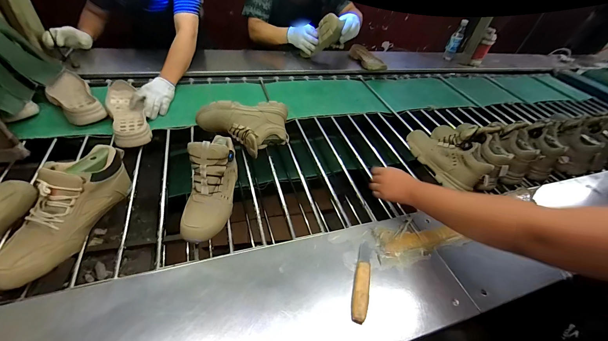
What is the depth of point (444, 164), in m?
0.76
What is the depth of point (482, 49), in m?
1.41
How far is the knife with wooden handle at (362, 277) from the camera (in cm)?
51.7
